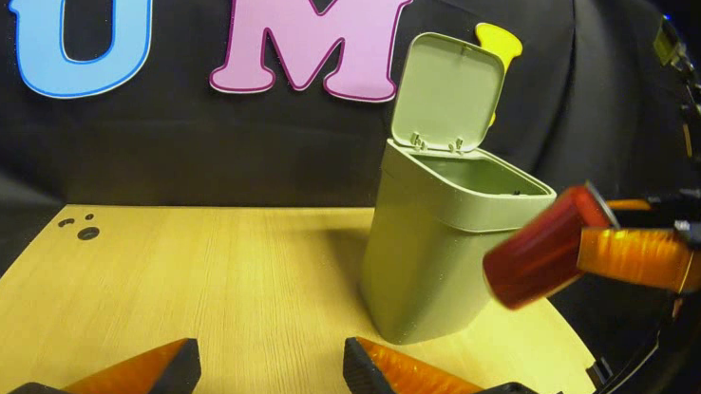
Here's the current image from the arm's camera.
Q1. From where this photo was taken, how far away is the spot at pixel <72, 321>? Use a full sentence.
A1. The camera's distance to the spot at pixel <72, 321> comes out to 10.1 inches.

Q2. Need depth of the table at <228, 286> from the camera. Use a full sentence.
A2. The depth of the table at <228, 286> is 16.8 inches.

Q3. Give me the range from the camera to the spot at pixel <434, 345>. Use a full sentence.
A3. The camera's distance to the spot at pixel <434, 345> comes out to 15.5 inches.

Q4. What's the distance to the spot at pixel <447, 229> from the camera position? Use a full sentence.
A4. The depth of the spot at pixel <447, 229> is 11.8 inches.

